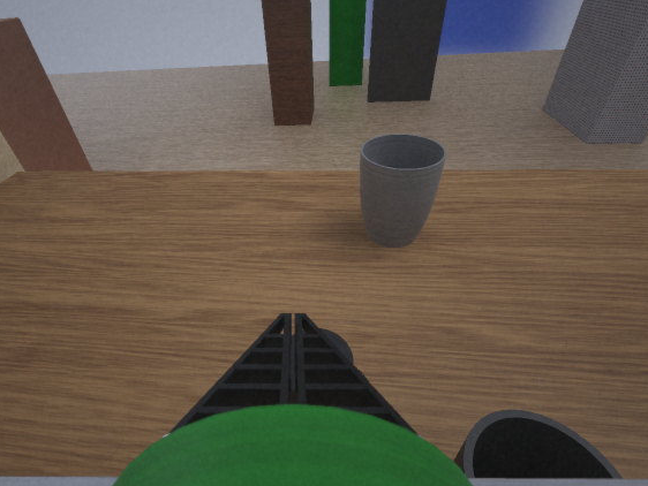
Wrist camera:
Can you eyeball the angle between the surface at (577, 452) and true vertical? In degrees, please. 0 degrees
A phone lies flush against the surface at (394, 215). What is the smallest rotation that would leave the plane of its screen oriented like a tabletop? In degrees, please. 84 degrees
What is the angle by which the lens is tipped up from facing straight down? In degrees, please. 50 degrees
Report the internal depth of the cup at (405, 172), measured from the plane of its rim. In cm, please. 9 cm
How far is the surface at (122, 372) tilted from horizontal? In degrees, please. 0 degrees
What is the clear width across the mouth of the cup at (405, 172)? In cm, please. 8 cm
